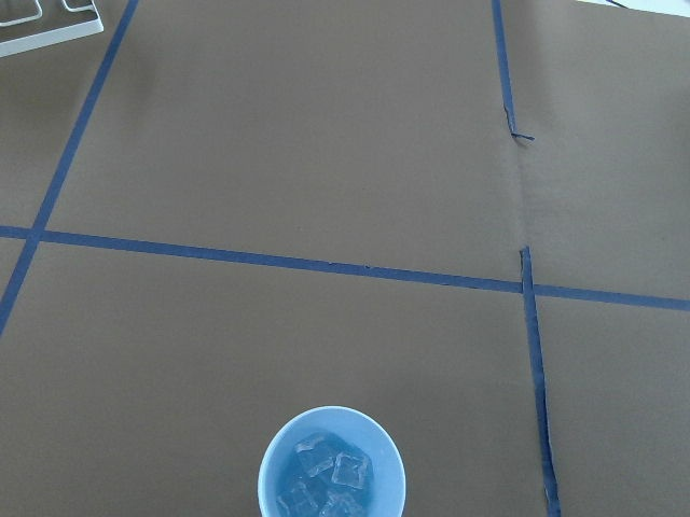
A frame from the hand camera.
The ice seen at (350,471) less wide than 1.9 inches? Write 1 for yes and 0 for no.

1

